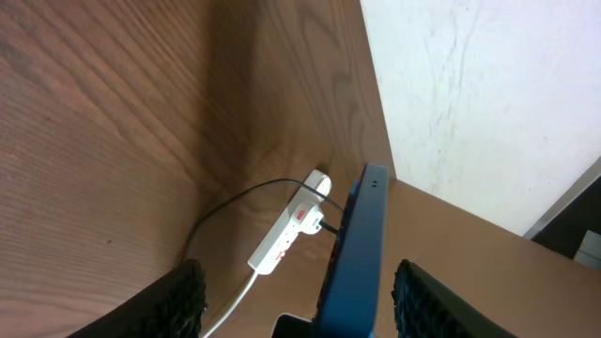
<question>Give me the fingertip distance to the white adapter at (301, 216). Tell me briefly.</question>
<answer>The gap is 41.9 centimetres.</answer>
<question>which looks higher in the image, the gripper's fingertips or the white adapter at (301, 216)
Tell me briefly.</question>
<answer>In the image, the white adapter at (301, 216) appears higher than the gripper's fingertips.</answer>
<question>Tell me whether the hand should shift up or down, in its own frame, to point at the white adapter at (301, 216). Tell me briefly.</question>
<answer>It's down.</answer>
